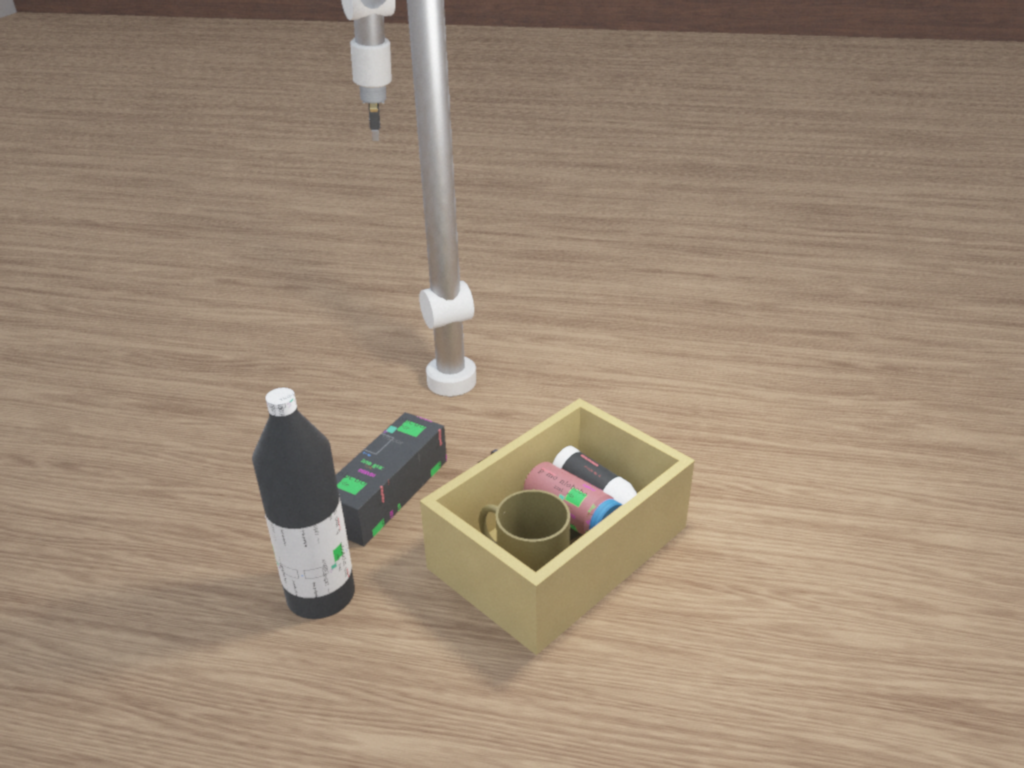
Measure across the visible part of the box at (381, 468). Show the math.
Real size ≈ 9.7 cm
Endpoints: (362, 450), (411, 497)
Size in pixels = sqrt((411 - 362)^2 + (497 - 450)^2) = 68 px
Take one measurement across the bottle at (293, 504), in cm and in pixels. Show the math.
Real size ≈ 8.3 cm
Endpoints: (265, 512), (338, 494)
Size in pixels = sqrt((338 - 265)^2 + (512 - 494)^2) = 75 px
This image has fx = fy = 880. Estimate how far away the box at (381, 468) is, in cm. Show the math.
Depth = focal length * real size / size in pixels = 880 * 9.7 / 68 = 125.5 cm
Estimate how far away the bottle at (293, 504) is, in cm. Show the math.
Depth = focal length * real size / size in pixels = 880 * 8.3 / 75 = 97.4 cm
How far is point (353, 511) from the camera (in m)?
1.162
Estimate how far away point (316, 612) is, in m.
1.086
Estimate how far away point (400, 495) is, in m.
1.242
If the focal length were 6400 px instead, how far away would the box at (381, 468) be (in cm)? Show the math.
Depth = focal length * real size / size in pixels = 6400 * 9.7 / 68 = 912.9 cm
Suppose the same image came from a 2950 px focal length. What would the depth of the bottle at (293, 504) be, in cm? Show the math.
Depth = focal length * real size / size in pixels = 2950 * 8.3 / 75 = 326.5 cm
